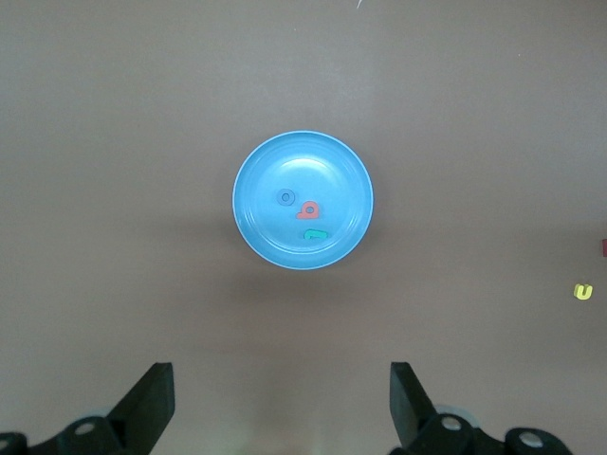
- camera depth of the surface at column 408, row 178: 0.538m.
- camera depth of the surface at column 447, row 52: 0.501m.
- camera depth of the surface at column 446, row 131: 0.524m.
